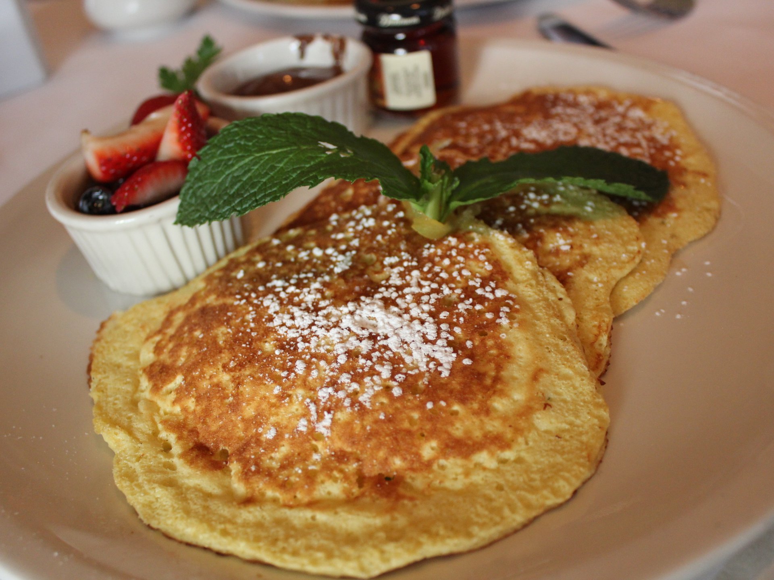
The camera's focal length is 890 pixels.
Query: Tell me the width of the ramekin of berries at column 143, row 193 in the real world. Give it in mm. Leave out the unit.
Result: 58
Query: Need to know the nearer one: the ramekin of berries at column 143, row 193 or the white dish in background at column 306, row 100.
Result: ramekin of berries
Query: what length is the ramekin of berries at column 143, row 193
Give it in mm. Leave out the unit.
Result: 82
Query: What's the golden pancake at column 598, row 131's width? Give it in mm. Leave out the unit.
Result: 100
